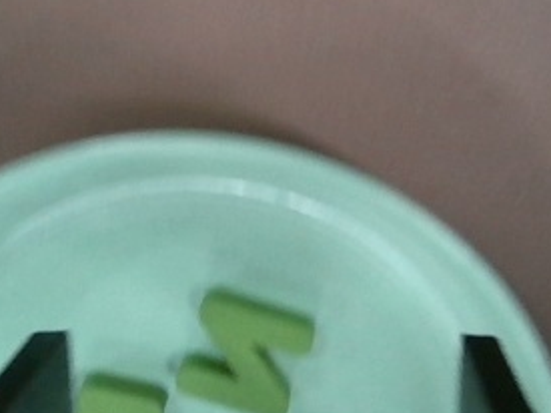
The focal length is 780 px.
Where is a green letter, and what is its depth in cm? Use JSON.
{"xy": [247, 327], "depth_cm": 20.5}
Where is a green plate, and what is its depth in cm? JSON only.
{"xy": [103, 241], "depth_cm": 20.6}
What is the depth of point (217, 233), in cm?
20.4
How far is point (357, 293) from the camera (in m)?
0.207
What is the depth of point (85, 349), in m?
0.212
